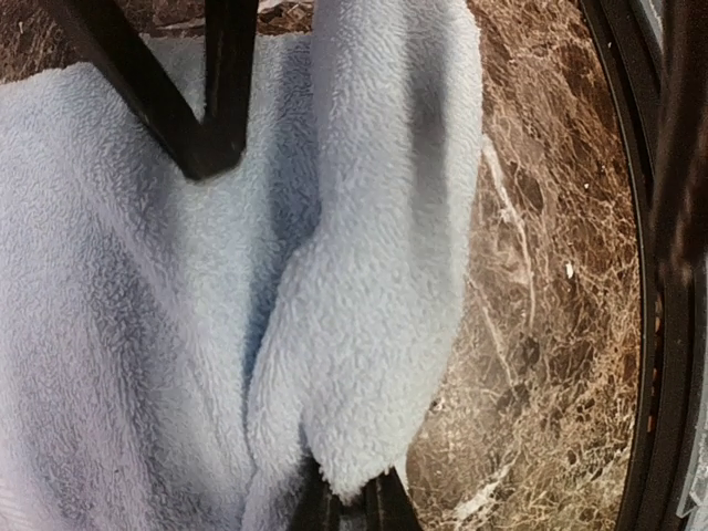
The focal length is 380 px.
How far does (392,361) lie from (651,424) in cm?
15.3

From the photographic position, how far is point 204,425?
0.09m

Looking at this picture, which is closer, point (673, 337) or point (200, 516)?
point (200, 516)

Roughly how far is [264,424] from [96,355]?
5.2cm

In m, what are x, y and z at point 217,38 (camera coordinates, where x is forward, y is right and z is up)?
(0.085, -0.034, 0.061)

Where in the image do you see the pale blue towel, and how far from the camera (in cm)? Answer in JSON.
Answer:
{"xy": [134, 332], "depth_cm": 8.9}

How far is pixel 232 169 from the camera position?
0.10 meters

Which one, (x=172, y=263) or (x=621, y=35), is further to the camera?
(x=621, y=35)

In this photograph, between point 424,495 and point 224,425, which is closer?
point 224,425

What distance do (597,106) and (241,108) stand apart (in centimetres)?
13.9

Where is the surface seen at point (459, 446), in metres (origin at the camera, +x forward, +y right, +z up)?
(0.114, 0.039, -0.060)

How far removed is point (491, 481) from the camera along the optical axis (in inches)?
4.53

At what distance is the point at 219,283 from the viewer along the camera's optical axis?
0.304 ft

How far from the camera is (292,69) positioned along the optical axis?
10.0cm

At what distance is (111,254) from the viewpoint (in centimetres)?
8.9

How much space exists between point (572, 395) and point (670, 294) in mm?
72

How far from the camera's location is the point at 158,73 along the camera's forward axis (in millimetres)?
75

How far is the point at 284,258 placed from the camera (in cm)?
9.7
